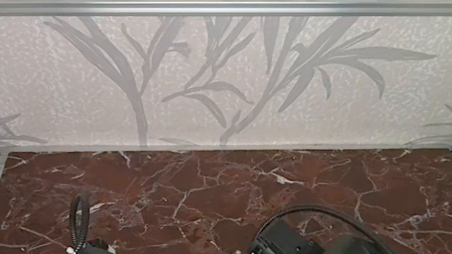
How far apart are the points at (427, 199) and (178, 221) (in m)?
0.58
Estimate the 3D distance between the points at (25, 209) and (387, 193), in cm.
84.0
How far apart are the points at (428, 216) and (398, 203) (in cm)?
7.0
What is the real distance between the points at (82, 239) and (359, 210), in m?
0.72
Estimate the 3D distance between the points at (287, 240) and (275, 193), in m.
0.55
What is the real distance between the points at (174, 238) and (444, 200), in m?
0.62
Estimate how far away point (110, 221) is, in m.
1.11
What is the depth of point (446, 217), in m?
1.11
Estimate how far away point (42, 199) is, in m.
1.15
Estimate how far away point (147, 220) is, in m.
1.11
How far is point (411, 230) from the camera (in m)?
1.09
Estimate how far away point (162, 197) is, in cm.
115.1
